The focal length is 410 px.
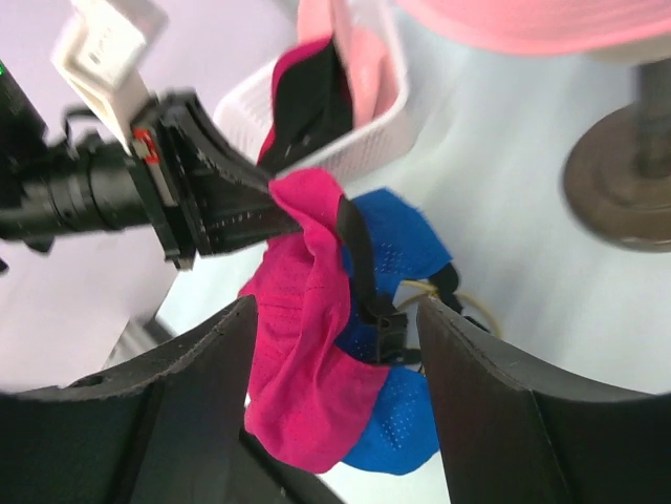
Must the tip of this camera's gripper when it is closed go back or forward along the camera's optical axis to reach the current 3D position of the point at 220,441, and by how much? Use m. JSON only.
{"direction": "back", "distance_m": 0.047}

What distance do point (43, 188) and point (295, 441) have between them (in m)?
0.214

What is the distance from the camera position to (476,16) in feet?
0.646

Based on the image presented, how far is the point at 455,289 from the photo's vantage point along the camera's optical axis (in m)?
0.282

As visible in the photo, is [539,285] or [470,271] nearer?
[539,285]

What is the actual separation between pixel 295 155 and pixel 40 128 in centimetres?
32.5

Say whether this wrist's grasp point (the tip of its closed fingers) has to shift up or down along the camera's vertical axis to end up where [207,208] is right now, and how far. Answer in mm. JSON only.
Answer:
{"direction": "up", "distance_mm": 48}

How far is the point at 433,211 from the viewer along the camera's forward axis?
1.672 feet

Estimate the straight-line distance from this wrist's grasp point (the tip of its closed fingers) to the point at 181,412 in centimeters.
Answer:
7.8

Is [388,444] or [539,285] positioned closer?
[388,444]

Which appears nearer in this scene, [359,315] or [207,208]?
[359,315]

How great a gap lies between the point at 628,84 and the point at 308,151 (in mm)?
361

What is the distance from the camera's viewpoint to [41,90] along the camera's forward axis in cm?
62.0

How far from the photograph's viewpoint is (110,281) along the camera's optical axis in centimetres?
77.1

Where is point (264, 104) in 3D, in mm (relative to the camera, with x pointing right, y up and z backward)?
(-134, 268, -727)

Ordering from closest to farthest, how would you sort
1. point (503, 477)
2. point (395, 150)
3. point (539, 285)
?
point (503, 477) → point (539, 285) → point (395, 150)

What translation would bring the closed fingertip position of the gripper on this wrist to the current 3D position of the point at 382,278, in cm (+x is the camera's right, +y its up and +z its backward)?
(2.7, 0.2, -10.1)

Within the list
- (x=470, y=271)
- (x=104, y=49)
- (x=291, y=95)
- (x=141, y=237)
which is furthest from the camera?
(x=141, y=237)

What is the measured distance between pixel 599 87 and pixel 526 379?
1.617 feet

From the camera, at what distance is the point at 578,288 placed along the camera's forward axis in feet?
1.255

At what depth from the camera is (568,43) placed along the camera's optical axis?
0.187m

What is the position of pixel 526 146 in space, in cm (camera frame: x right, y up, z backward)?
(21.5, 12.5, -46.8)

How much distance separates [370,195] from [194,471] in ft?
0.842

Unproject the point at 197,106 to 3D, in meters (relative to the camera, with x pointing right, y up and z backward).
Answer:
(-0.093, 0.097, -0.266)

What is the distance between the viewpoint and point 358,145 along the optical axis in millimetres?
518

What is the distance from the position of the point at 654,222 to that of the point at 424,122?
31.6 cm

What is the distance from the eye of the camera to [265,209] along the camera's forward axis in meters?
0.284
